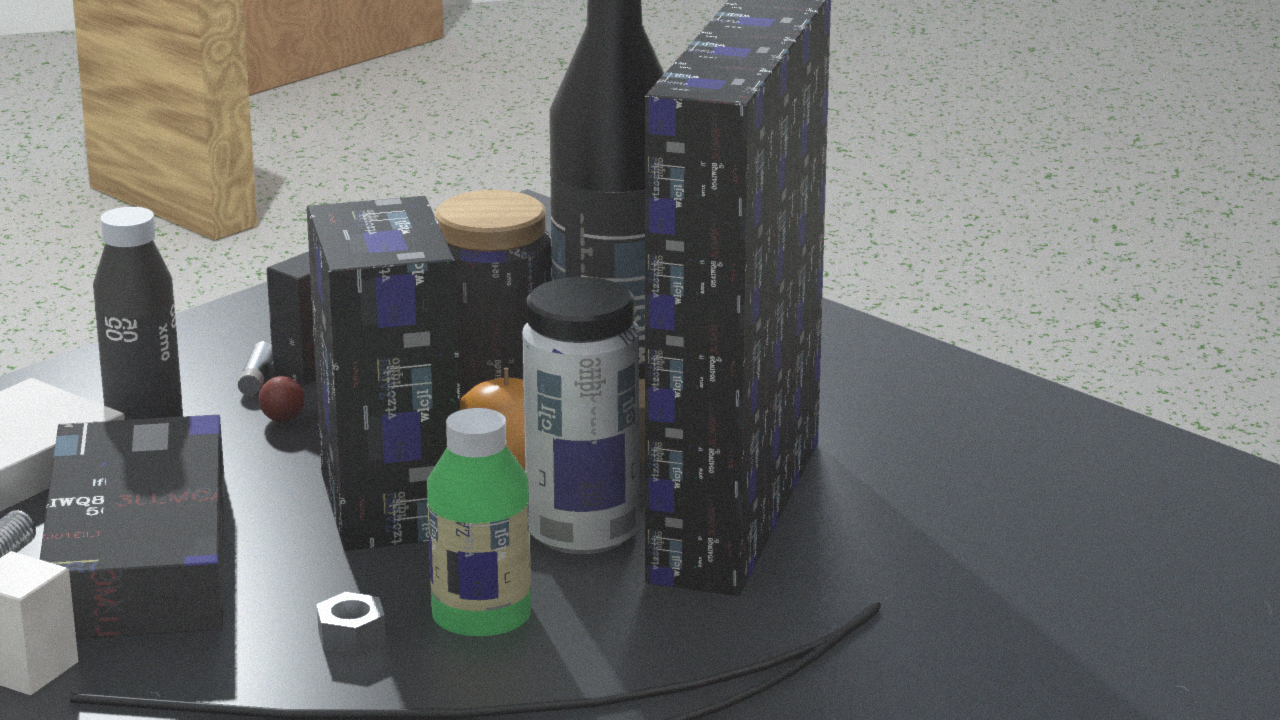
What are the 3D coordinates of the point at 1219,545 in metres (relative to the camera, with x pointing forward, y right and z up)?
(1.482, 0.316, -0.101)

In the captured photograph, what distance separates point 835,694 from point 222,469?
1.295 ft

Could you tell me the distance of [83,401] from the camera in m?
1.59

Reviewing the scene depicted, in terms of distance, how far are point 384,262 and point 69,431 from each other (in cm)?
23.2

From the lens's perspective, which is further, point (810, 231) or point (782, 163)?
point (810, 231)

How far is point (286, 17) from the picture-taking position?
455.2 centimetres

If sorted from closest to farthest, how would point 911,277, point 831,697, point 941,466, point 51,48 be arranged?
1. point 831,697
2. point 941,466
3. point 911,277
4. point 51,48

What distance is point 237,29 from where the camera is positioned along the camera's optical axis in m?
3.88

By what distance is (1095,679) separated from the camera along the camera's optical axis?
1355 millimetres

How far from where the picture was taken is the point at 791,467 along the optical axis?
1.52 meters

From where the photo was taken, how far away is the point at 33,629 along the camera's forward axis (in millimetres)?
1333

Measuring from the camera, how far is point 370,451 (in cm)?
145.6

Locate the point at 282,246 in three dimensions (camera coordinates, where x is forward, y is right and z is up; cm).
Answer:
(394.5, -51.9, 16.5)

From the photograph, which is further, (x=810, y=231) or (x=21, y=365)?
(x=21, y=365)

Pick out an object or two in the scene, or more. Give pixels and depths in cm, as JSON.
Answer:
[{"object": "box", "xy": [382, 362], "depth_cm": 143.6}, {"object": "jar", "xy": [582, 414], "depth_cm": 143.2}]

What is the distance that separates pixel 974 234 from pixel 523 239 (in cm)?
246.4

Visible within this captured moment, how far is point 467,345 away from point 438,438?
0.504ft

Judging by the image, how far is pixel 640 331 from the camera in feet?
5.22
